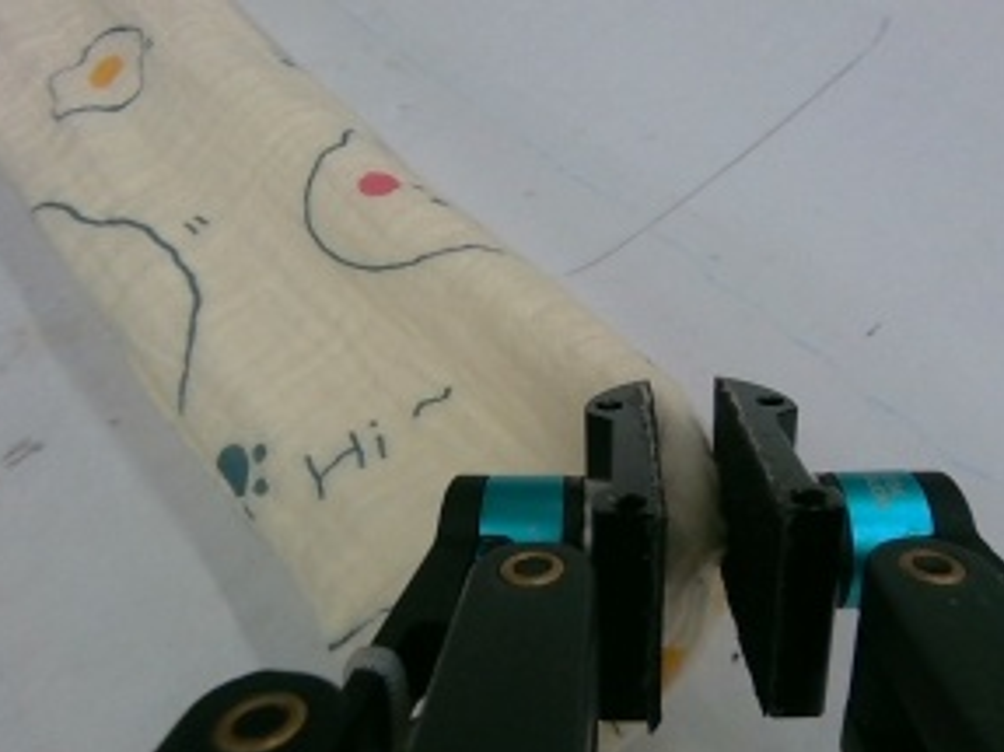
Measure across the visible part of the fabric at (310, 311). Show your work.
Physical span ≈ 6.6 cm
Edge pixels: (169, 415), (451, 208)
Apparent span = √((451 - 169)² + (415 - 208)²) = 350 px
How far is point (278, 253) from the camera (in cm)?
15.1
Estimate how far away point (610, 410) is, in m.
0.092
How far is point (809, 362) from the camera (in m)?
0.154
